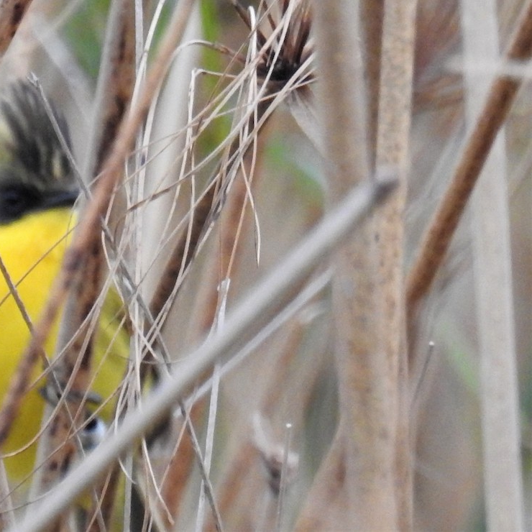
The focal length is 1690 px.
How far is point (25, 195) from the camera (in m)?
0.379
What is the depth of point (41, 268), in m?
0.356
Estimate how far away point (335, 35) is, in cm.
19.2
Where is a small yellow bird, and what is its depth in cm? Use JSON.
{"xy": [28, 257], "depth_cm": 35.9}
